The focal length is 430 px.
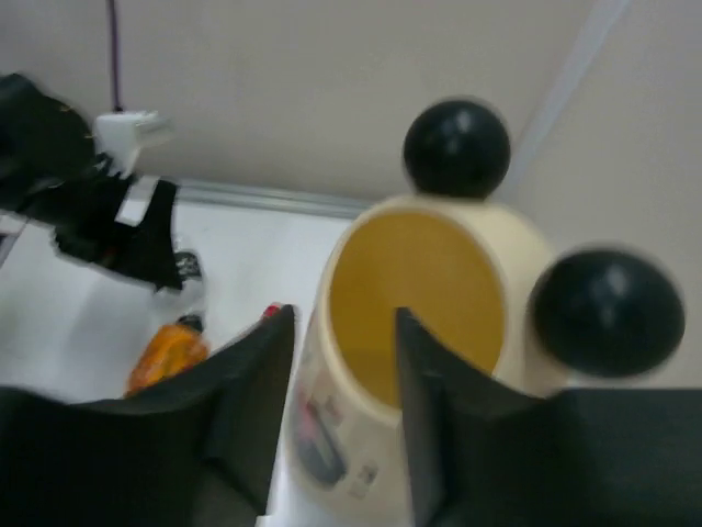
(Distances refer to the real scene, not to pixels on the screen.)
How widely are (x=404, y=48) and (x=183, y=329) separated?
47.6 cm

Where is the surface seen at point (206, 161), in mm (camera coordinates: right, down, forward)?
(-264, -169, 735)

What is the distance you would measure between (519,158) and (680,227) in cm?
35.2

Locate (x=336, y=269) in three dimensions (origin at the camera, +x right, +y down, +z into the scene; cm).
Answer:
(-1.8, 0.7, 31.8)

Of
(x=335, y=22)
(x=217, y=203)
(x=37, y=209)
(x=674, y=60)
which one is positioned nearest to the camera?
(x=37, y=209)

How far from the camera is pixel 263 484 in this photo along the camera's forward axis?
0.319ft

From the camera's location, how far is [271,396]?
105 millimetres

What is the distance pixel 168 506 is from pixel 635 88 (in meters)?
0.65

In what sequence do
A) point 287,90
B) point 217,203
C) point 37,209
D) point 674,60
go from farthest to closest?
point 217,203, point 287,90, point 674,60, point 37,209

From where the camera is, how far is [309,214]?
0.72 m

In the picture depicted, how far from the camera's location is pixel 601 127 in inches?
22.86

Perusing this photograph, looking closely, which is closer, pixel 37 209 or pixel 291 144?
pixel 37 209

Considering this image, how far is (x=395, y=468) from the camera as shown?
32.6 centimetres

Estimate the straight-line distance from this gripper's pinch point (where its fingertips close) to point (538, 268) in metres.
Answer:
0.15

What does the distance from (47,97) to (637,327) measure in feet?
1.23

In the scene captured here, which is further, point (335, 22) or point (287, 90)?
point (287, 90)

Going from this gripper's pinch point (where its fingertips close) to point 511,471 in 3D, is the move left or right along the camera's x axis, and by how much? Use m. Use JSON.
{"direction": "right", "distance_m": 0.020}

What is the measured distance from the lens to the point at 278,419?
4.47 inches

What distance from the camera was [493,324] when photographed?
0.26m

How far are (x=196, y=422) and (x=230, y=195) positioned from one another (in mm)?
698

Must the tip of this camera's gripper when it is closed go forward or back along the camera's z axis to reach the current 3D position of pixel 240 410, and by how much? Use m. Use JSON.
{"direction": "back", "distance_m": 0.070}

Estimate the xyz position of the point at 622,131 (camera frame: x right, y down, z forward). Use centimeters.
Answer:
(33.2, -16.4, 54.1)

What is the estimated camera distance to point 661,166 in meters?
0.48

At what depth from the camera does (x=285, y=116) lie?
67.9cm

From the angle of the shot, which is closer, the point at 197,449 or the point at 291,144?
the point at 197,449

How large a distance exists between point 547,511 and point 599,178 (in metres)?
0.64

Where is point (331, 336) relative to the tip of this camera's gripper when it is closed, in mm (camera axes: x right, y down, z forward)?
(-14, 32, 143)
